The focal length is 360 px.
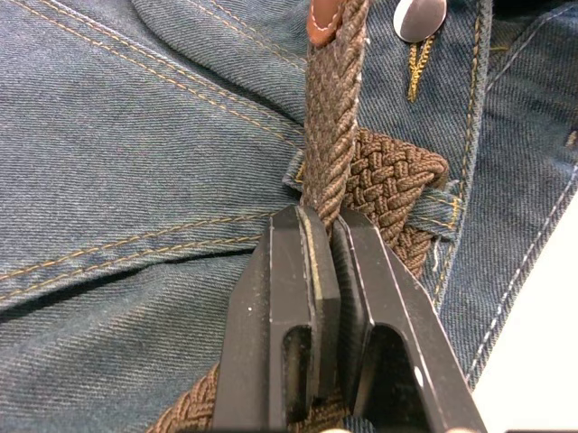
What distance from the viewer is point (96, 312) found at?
0.09 metres

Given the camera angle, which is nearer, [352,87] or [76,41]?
[352,87]

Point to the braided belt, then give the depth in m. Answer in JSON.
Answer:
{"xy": [333, 117], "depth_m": 0.078}

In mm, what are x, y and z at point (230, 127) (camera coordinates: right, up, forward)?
(-18, 27, 112)

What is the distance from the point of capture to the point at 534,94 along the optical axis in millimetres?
117

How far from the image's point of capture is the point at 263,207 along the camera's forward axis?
0.345 ft

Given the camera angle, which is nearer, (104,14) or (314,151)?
(314,151)

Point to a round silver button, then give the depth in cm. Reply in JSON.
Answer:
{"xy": [421, 15], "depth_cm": 10.8}

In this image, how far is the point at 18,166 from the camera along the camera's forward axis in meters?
0.10

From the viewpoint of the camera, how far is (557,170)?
4.28 inches

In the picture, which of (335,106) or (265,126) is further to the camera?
(265,126)

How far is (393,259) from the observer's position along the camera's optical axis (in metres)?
0.07

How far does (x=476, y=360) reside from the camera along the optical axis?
0.296 feet

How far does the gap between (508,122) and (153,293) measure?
12.0cm

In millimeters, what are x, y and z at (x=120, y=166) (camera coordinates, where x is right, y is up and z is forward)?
(-50, 14, 105)

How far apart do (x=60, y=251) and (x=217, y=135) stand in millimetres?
54

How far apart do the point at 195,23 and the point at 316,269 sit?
10.1 centimetres

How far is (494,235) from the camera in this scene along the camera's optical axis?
4.07 inches

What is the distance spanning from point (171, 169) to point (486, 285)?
0.10 metres
